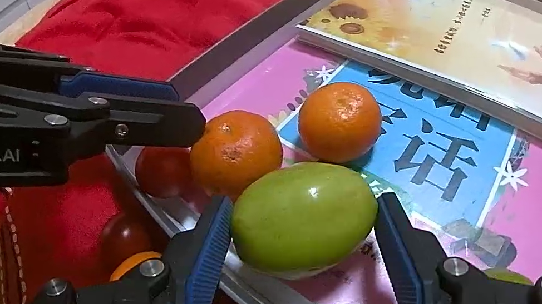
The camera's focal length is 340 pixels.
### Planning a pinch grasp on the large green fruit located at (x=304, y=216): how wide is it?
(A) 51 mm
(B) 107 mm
(A) 51 mm

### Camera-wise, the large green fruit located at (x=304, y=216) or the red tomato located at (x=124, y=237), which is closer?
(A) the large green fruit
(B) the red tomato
(A) the large green fruit

